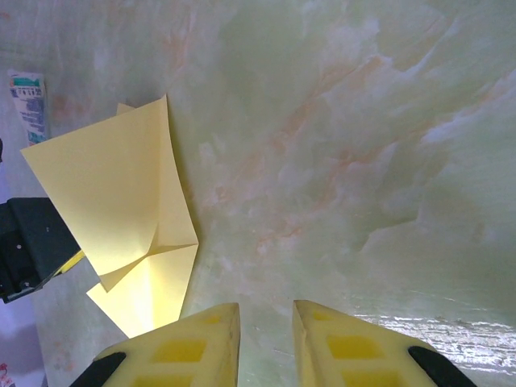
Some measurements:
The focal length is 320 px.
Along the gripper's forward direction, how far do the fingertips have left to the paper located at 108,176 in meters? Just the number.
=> 0.115
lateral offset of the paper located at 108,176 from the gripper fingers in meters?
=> 0.098 to the left
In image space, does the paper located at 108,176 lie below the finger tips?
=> no
